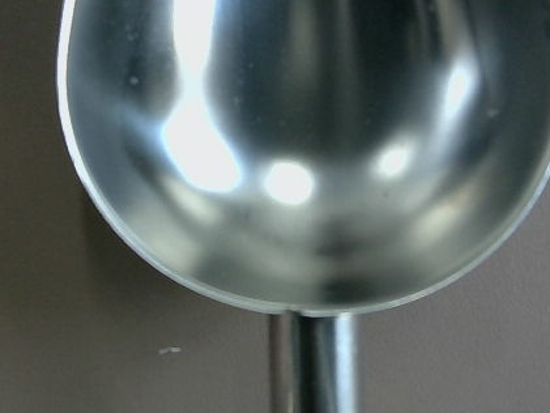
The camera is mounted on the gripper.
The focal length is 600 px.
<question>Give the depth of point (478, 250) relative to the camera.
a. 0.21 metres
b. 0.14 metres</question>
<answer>b</answer>
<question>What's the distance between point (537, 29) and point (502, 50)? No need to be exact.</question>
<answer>0.01 metres.</answer>
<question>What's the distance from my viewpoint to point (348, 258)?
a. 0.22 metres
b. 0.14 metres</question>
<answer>b</answer>
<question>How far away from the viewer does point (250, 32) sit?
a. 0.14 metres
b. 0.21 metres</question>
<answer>a</answer>
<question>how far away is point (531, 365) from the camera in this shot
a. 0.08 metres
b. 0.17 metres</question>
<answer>b</answer>
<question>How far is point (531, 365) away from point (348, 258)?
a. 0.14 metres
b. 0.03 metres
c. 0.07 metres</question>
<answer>c</answer>
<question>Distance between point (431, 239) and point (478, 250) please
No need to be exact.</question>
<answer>0.01 metres.</answer>
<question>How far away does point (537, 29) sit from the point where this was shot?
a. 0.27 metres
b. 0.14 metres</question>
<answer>b</answer>
